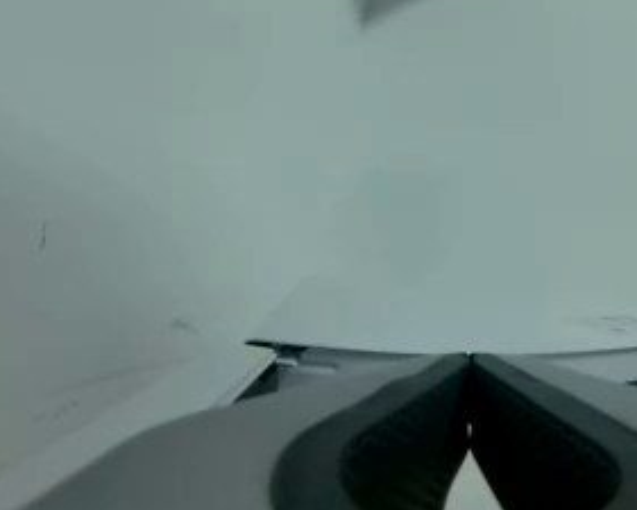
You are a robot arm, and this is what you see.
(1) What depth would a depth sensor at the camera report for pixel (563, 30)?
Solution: 22.3 inches
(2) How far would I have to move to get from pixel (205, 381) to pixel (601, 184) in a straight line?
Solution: 31.0 inches
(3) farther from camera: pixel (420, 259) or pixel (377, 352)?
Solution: Pixel (420, 259)
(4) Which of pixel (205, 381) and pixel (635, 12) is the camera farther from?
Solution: Pixel (635, 12)
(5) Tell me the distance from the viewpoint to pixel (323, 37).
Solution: 24.4 inches
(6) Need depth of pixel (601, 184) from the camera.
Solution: 21.8 inches
